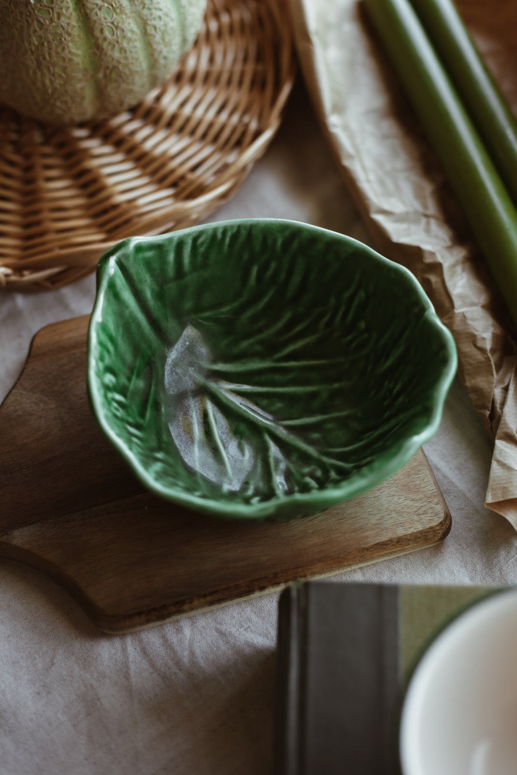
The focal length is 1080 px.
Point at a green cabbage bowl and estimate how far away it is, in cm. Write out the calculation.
Pixel: (264, 365)
Edge pixels: (91, 347), (447, 387)
Apparent size = sqrt((447 - 91)**2 + (387 - 347)**2) = 358 px
True size ~ 15.5 cm
Depth = focal length * true size / apparent size = 1080 * 15.5 / 358 = 46.8 cm
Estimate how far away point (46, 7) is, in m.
0.468
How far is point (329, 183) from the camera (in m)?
0.597
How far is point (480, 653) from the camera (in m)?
0.377
